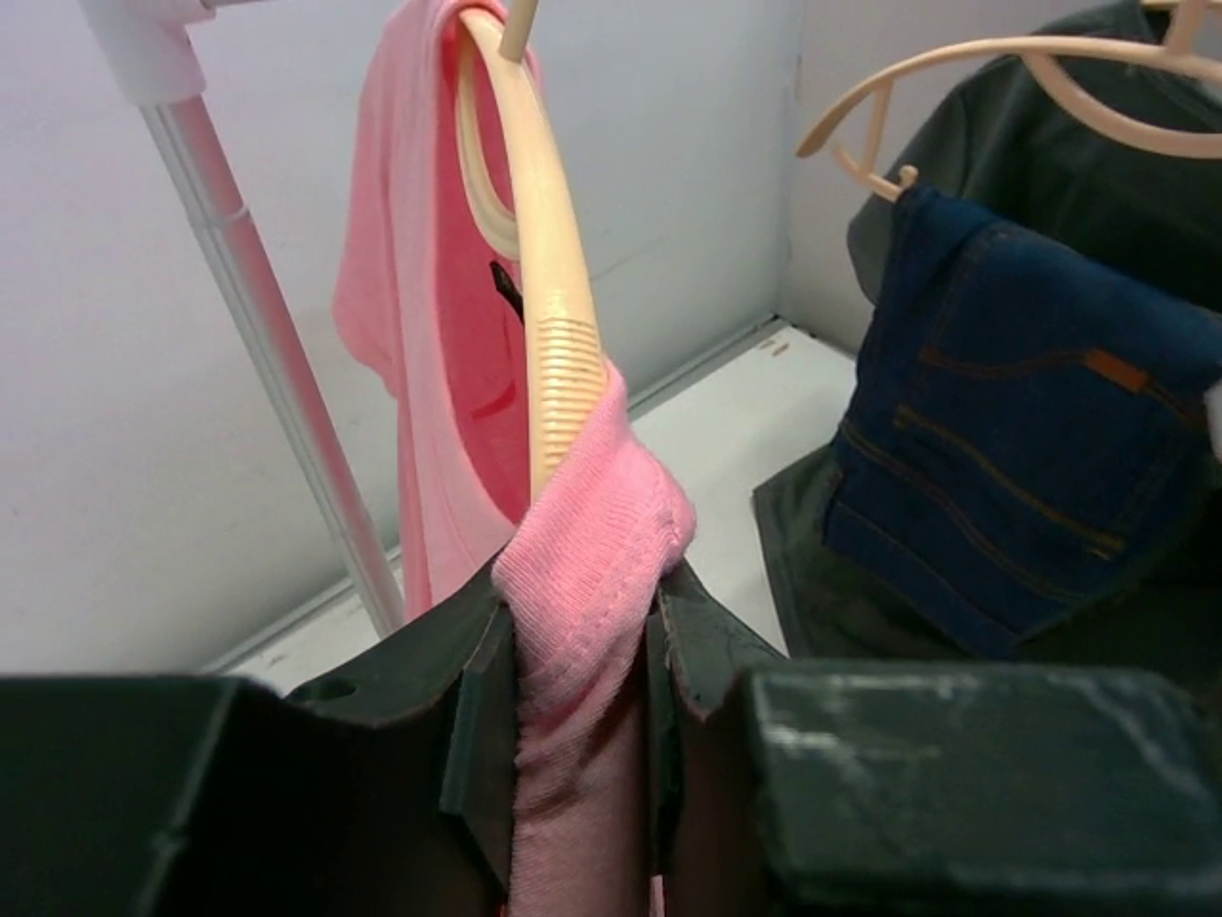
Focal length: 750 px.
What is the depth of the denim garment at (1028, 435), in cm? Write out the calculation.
Real size: about 24.3 cm
Edge pixels: (974, 651), (1075, 255)
Apparent size = sqrt((1075 - 974)^2 + (651 - 255)^2) = 409 px
Distance from the camera = focal length * real size / apparent size = 750 * 24.3 / 409 = 44.6 cm
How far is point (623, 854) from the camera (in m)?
0.116
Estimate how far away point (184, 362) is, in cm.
53.4
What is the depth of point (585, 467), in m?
0.120
